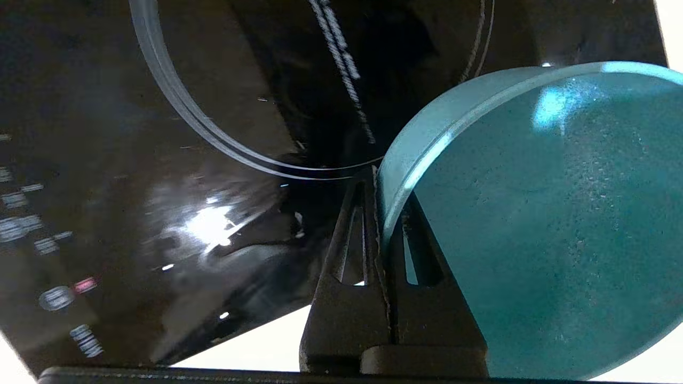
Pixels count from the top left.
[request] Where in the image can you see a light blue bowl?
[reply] column 533, row 223
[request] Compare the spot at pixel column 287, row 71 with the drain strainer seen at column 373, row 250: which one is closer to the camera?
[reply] Drain strainer not visible.
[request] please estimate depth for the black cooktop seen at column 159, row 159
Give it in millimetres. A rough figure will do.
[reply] 209
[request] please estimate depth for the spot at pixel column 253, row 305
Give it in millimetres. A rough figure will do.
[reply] 240
